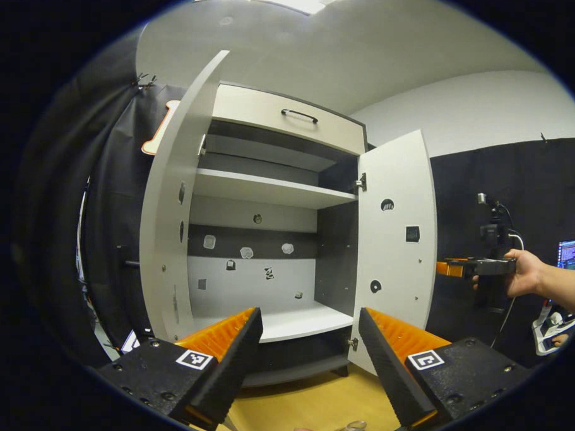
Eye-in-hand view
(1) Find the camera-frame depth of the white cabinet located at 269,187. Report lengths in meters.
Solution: 0.53 m.
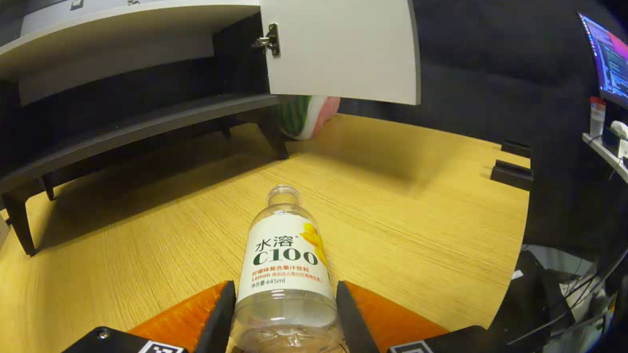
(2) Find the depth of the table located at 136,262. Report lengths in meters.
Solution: 0.20 m.
